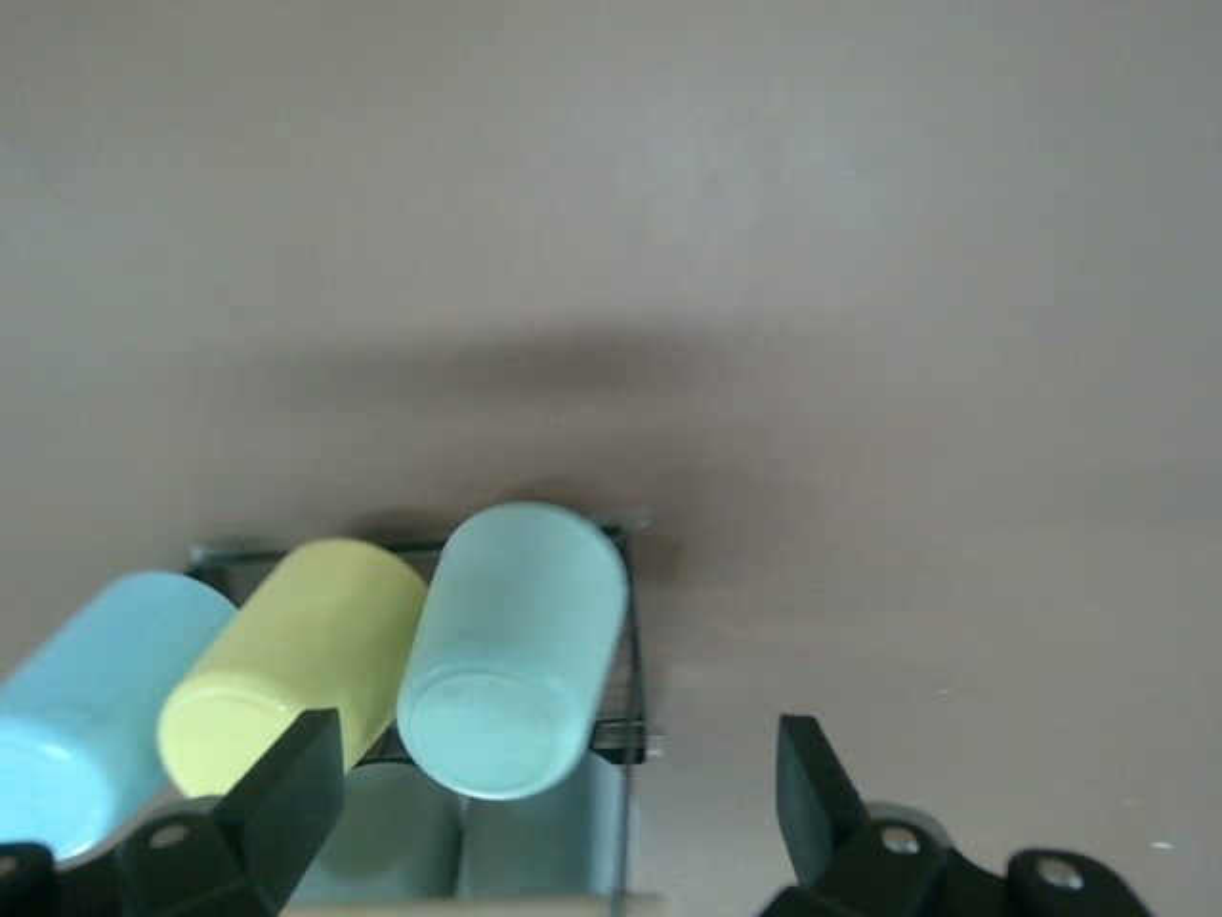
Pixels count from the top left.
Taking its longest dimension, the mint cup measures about 97 mm.
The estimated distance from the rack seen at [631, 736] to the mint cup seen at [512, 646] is 198 mm.
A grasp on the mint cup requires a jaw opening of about 62 mm.
